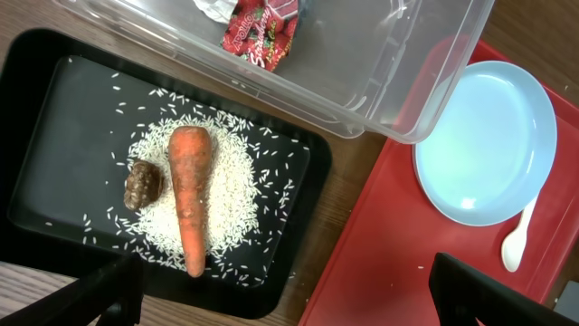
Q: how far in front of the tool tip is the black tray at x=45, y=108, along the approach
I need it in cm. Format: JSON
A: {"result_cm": 18.0}
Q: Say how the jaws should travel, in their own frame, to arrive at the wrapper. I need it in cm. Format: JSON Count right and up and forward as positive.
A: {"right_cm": -2.8, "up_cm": 6.2, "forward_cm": 21.4}
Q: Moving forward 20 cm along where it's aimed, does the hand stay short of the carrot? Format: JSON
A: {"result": false}
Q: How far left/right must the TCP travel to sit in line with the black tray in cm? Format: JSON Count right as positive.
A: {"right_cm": -21.5}
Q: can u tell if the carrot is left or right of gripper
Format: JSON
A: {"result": "left"}
